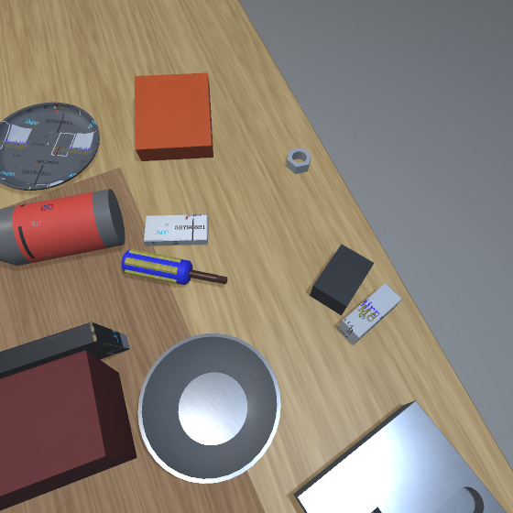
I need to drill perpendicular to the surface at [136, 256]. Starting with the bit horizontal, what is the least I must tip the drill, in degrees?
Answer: 83
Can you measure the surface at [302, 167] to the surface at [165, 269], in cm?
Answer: 19.8
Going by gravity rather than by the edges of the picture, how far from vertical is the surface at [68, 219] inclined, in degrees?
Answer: 68
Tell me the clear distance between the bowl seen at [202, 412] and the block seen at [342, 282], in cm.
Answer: 8.4
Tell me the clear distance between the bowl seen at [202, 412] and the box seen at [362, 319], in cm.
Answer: 8.0
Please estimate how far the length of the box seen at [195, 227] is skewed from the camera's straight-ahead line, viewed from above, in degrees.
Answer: 86
